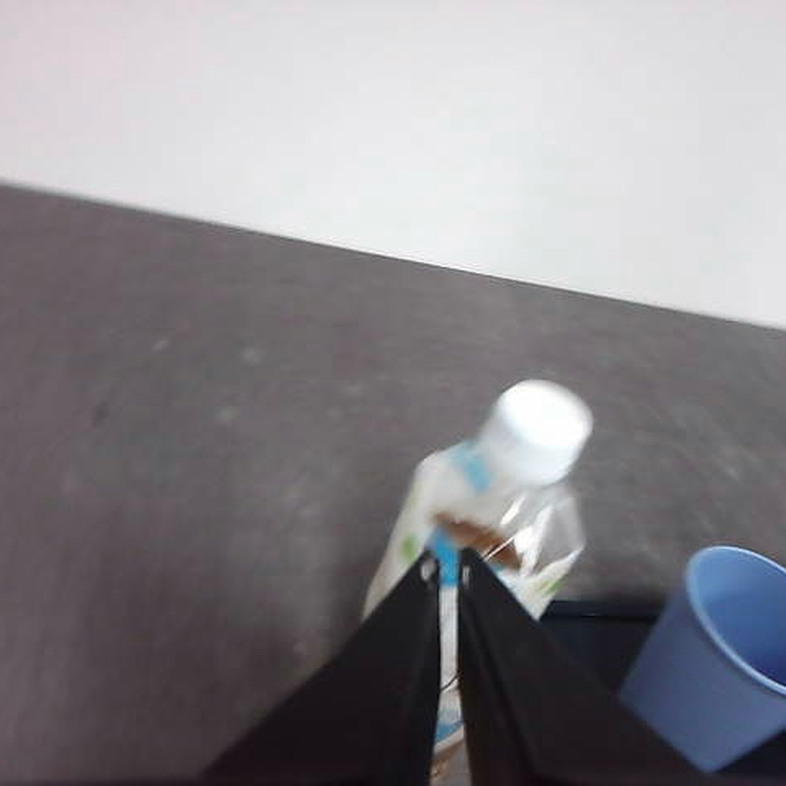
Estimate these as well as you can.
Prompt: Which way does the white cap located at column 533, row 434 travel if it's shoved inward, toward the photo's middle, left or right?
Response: left

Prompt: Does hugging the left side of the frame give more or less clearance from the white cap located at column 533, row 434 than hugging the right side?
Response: more

